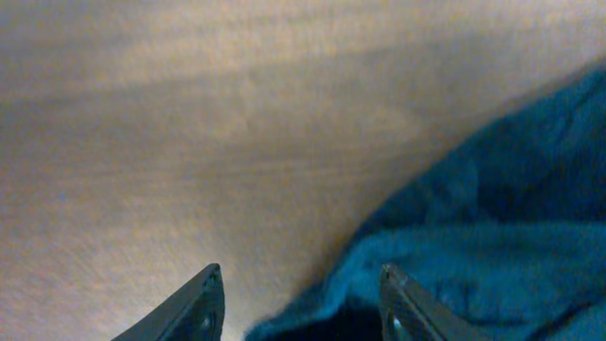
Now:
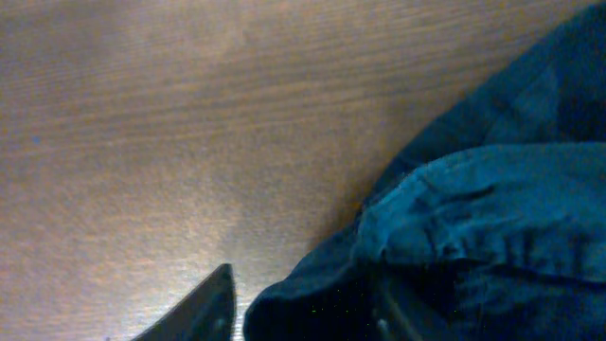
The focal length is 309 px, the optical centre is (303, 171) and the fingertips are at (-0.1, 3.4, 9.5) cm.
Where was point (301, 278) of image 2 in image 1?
[286, 317]
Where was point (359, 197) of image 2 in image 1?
[333, 257]
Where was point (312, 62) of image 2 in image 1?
[300, 146]
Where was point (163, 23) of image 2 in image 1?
[181, 109]
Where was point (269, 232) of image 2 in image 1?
[259, 285]
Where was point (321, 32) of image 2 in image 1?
[307, 124]
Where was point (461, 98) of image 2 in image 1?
[411, 180]
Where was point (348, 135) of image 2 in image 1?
[327, 204]
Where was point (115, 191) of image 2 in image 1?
[127, 244]
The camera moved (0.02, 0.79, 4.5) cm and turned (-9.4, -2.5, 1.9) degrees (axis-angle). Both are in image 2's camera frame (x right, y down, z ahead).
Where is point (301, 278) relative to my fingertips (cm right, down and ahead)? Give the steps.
Match in image 1: (286, 317)
Lens distortion: small
Without the rotation = (286, 317) rotated by (9.4, 2.5, -1.9) degrees = (304, 259)
Parallax in y = 259 - 278 = -19 px
Pixels from centre = 259 - 171 = 88 px
Depth = (focal length * move down - pixels from centre * move ahead) / parallax = (309 * 0.79 - 88 * 4.5) / (-19) = (244.11 - 396) / (-19) = -151.89 / (-19) = 8.0 cm
Right of the camera = (x - centre x) * depth / focal length = (301 - 303) * 8.0 / 309 = -0.1 cm
Down from the camera = (y - centre y) * depth / focal length = (278 - 171) * 8.0 / 309 = 2.8 cm
From the fingertips = (right, down, depth) - fingertips = (-0.1, 2.8, 8.0) - (-0.1, 3.4, 9.5) = (0.0, -0.6, -1.5) cm
Between the fingers? maybe
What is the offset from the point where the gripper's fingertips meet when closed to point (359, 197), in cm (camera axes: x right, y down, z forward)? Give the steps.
Match in image 1: (333, 257)
Lens distortion: small
Without the rotation = (333, 257) rotated by (9.4, 2.5, -1.9) degrees = (348, 203)
Parallax in x = 348 - 359 = -11 px
Pixels from centre = 348 - 303 = 45 px
Depth = (focal length * move right - pixels from centre * move ahead) / parallax = (309 * 0.02 - 45 * 4.5) / (-11) = (6.18 - 202.5) / (-11) = -196.32 / (-11) = 17.8 cm
Right of the camera = (x - centre x) * depth / focal length = (359 - 303) * 17.8 / 309 = 3.2 cm
Down from the camera = (y - centre y) * depth / focal length = (197 - 171) * 17.8 / 309 = 1.5 cm
From the fingertips = (right, down, depth) - fingertips = (3.2, 1.5, 17.8) - (-0.1, 3.4, 9.5) = (3.3, -1.9, 8.3) cm
Between the fingers? no
